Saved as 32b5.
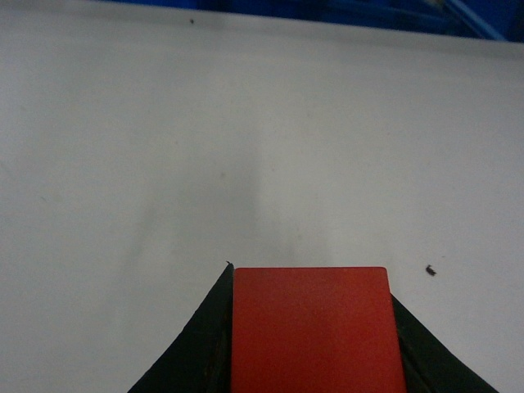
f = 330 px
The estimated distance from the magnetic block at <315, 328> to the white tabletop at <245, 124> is 18.6 cm.
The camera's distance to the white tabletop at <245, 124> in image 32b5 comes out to 23.3 cm.
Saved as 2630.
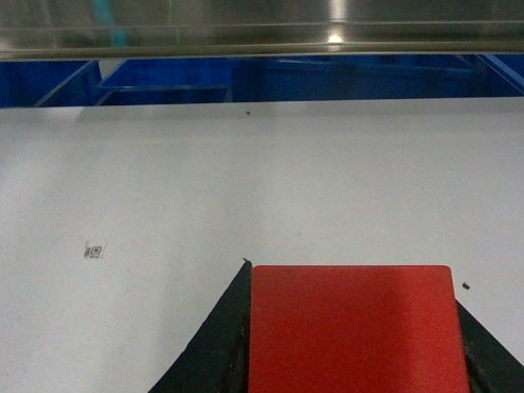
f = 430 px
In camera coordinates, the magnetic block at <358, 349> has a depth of 6.7 cm.
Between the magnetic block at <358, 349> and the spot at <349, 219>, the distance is 31.8 cm.
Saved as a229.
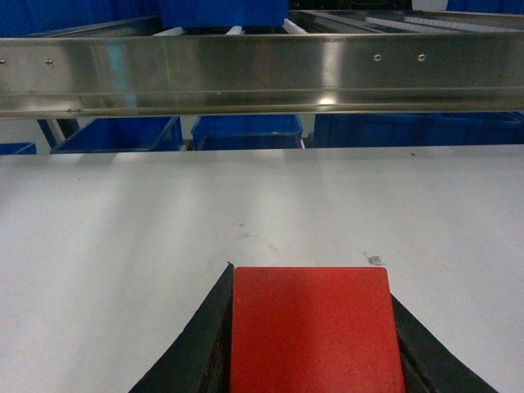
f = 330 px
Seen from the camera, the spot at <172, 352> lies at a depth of 6.7 cm.
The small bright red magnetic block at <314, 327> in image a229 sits 6.8 cm from the camera.
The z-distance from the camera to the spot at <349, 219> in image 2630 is 37.8 cm.
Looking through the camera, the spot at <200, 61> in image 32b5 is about 27.0 cm away.
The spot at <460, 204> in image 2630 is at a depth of 38.6 cm.
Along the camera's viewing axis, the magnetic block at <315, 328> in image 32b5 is 6.8 cm out.
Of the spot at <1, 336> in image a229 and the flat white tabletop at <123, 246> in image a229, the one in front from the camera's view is the spot at <1, 336> in image a229.
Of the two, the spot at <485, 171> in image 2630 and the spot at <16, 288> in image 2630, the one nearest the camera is the spot at <16, 288> in image 2630.
